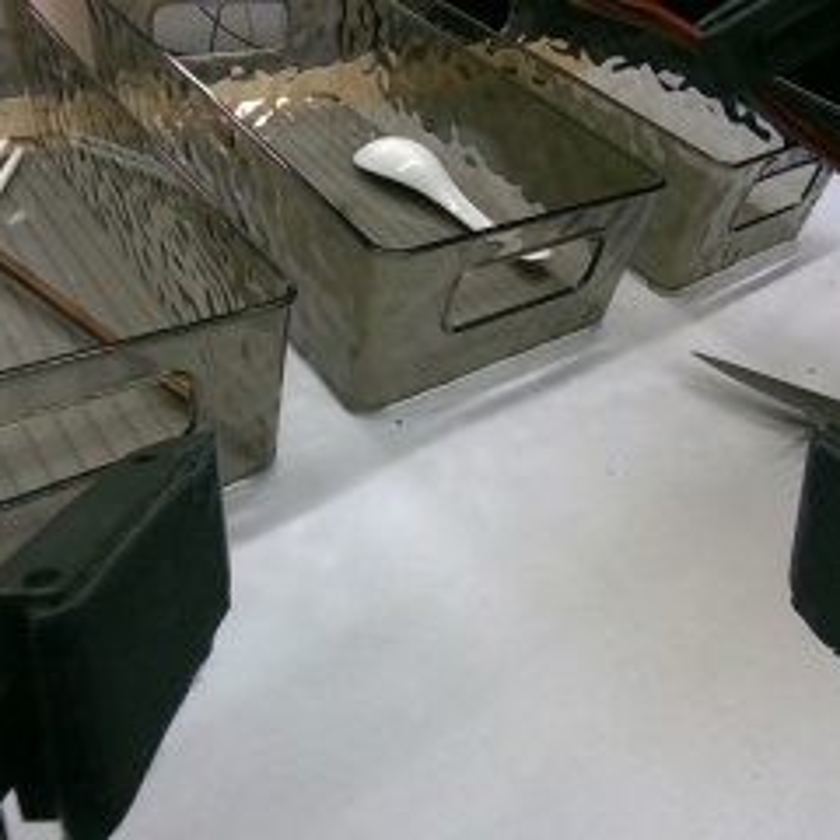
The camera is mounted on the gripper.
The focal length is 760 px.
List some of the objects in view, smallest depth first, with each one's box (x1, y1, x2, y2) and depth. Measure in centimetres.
clear gray plastic bin: [91, 0, 662, 410]; 26.2 cm
white spoon: [354, 136, 550, 262]; 41.4 cm

